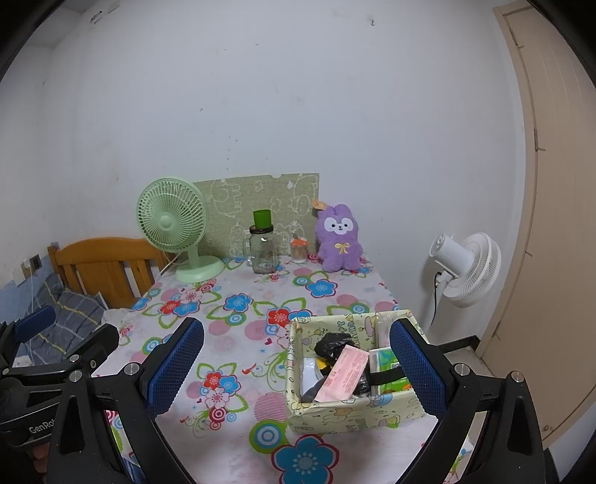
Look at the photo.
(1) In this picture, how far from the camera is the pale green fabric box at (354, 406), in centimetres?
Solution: Roughly 20.0 cm.
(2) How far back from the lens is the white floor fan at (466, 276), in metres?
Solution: 0.628 m, roughly.
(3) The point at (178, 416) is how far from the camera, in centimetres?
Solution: Approximately 25.5 cm.
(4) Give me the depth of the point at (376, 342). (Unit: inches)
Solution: The point at (376, 342) sits about 12.6 in away.
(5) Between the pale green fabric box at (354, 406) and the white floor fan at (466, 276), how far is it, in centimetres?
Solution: It's about 68.1 cm.
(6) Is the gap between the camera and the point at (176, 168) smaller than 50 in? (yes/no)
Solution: Yes.
